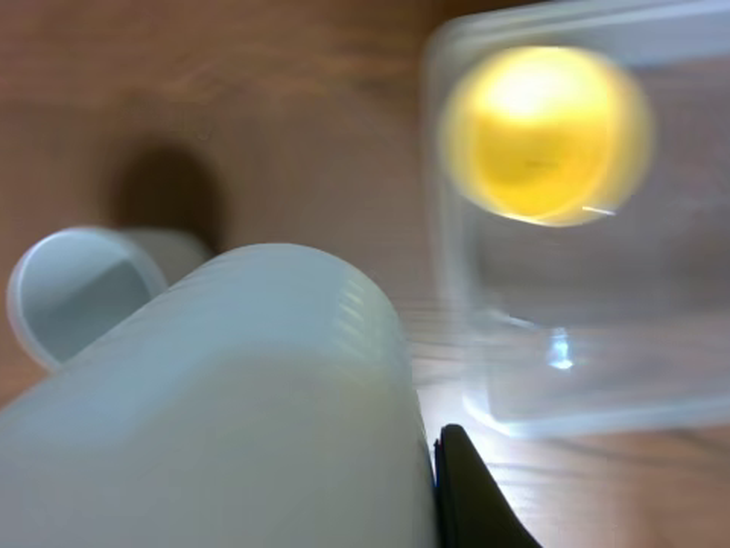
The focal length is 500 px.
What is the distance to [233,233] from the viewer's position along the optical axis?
33.2cm

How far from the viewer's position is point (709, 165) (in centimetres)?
29.0

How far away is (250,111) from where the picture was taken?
31.7 cm

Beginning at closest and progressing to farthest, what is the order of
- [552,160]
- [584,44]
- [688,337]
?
1. [552,160]
2. [584,44]
3. [688,337]

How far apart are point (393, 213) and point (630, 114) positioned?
0.526 feet

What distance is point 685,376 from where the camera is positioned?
31.6cm

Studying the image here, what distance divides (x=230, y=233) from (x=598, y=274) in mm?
242

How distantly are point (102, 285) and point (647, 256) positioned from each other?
350mm

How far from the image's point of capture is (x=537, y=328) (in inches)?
12.64

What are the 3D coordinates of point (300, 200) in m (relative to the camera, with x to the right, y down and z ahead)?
(-0.040, -0.047, 0.323)

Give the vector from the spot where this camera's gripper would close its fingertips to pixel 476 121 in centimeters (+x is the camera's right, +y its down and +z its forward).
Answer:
(4.8, -11.1, 15.1)

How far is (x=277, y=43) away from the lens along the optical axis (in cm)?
30.7

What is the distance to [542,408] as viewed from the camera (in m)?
0.331

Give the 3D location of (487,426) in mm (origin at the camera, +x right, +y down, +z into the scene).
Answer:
(86, 107, 338)

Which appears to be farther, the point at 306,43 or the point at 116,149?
the point at 116,149

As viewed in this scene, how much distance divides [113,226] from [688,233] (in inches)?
14.77

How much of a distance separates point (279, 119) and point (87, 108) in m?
0.121

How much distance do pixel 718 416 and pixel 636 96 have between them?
226 mm

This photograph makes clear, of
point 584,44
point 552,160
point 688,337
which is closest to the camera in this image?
point 552,160

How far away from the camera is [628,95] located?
288mm

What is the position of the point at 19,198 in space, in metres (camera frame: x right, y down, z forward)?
(-0.223, -0.049, 0.344)

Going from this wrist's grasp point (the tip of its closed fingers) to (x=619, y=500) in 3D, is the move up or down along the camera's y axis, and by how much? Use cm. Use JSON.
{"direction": "down", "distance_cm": 13.0}

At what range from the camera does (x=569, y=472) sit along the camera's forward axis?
0.338 meters

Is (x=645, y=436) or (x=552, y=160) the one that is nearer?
(x=552, y=160)

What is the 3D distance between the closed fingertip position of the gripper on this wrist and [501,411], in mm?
262

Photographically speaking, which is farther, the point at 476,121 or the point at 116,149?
the point at 116,149

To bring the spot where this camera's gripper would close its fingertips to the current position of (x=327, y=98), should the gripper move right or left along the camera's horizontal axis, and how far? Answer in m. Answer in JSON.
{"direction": "left", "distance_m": 0.031}
